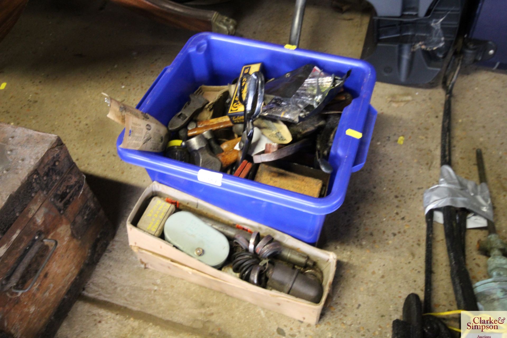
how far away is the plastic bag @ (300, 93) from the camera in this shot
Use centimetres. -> 103.8 cm.
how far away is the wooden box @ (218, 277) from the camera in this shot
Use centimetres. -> 98.0 cm.
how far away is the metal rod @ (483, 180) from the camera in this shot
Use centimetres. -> 117.4 cm.
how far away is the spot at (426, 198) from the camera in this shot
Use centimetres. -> 115.6 cm.
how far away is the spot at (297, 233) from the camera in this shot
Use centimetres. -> 101.6 cm.
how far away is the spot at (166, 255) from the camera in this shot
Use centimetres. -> 101.4 cm.
